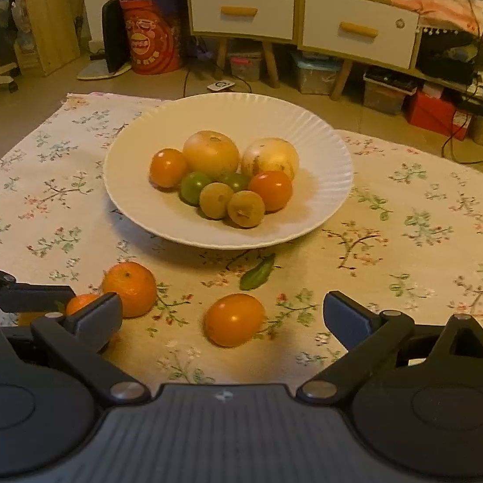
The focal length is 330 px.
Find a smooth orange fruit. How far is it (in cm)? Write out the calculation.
Position in the image: (234, 319)
Edges: (211, 342), (255, 297)
Size in pixels = √((255 − 211)² + (342 − 297)²) = 63 px
Physical size ≈ 3.9 cm
Depth = focal length × physical size / size in pixels = 330 × 3.9 / 63 = 20.4 cm
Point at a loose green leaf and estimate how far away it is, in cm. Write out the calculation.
Position in the image: (259, 273)
Edges: (240, 289), (274, 261)
Size in pixels = √((274 − 240)² + (289 − 261)²) = 44 px
Physical size ≈ 3.3 cm
Depth = focal length × physical size / size in pixels = 330 × 3.3 / 44 = 24.8 cm
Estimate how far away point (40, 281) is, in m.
0.233
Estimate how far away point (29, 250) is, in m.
0.253
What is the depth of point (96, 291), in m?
0.228
